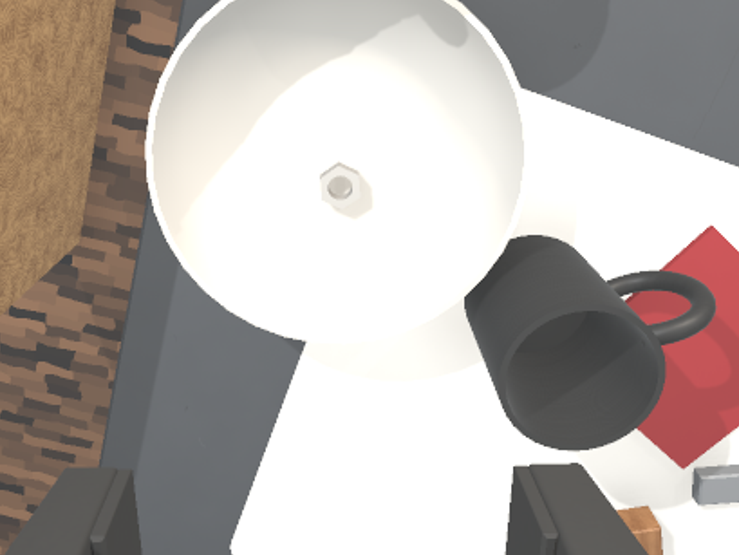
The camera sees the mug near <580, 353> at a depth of 0.402m.
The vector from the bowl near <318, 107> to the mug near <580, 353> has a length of 0.184m.
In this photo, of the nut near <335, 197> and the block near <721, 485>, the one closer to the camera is the nut.
